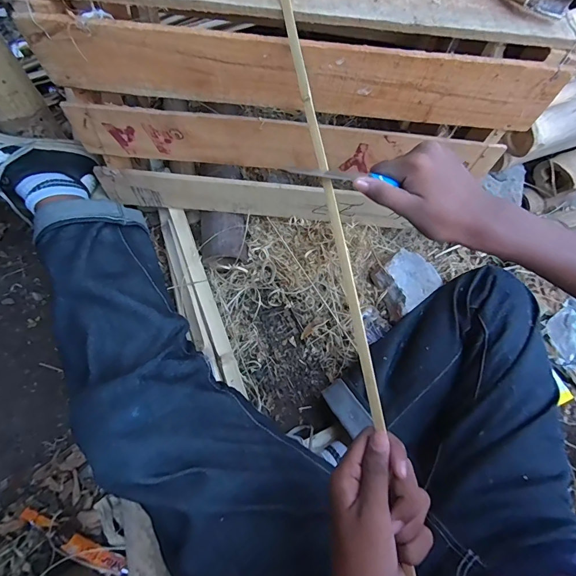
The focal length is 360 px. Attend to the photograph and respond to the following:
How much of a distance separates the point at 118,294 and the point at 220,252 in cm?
20.4

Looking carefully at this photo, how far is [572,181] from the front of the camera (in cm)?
64.5

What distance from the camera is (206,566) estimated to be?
0.360 m

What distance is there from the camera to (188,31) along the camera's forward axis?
0.345 meters

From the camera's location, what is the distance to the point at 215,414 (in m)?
0.397

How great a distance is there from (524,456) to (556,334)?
0.296 metres

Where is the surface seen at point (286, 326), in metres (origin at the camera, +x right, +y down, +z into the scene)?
(-0.002, 0.065, 0.669)

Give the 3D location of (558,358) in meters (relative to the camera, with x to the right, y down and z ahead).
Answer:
(0.484, 0.121, 0.664)

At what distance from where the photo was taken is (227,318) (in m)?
0.646

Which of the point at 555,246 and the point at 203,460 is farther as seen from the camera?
the point at 203,460

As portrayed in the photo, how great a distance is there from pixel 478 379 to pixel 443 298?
0.132 meters

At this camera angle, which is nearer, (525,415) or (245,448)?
(245,448)

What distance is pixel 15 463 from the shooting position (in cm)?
54.7

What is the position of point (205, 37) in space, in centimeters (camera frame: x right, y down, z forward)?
(-8.5, -26.0, 34.8)

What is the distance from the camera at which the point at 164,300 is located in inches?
19.33

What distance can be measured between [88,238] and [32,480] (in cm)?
35.3

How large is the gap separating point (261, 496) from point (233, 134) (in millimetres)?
431

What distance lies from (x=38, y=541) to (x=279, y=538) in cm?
35.6

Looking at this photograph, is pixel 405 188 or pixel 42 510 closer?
pixel 405 188

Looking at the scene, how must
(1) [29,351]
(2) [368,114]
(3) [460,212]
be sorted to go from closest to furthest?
(3) [460,212] → (2) [368,114] → (1) [29,351]

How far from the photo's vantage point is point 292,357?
65.7 centimetres

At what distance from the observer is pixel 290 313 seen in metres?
0.666

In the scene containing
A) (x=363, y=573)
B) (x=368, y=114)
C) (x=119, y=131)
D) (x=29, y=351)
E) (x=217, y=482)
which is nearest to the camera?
(x=363, y=573)
